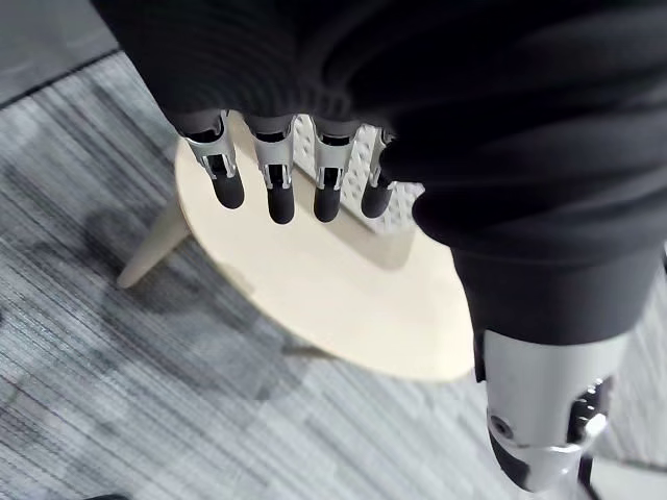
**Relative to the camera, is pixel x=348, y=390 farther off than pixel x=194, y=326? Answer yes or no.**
Yes.

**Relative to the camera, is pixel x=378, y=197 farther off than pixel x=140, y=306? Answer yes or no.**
No.

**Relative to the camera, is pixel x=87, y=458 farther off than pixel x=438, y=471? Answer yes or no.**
No.

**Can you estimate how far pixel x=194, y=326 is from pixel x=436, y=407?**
26.6 in.

